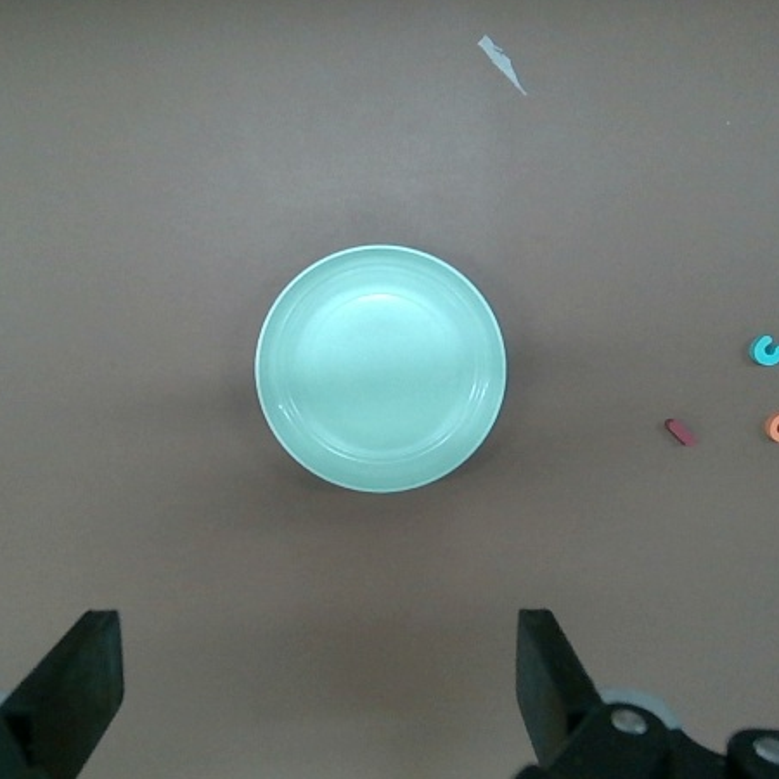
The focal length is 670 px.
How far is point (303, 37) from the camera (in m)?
0.52
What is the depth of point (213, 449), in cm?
56.9
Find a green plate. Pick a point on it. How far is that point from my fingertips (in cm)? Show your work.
Where the fingertips would meet: pixel (321, 624), depth ≈ 16.4 cm
Green plate: pixel (379, 362), depth ≈ 54.7 cm
Ahead = object depth − fingertip depth = 54.7 − 16.4 = 38.3 cm
Right of the fingertips ≈ 2.3 cm
Down from the fingertips ≈ -6.9 cm
Straight-line distance = √(ahead² + right² + down²) = √(38.3² + 2.3² + (-6.9)²) = 39.0 cm
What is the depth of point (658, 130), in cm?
51.9
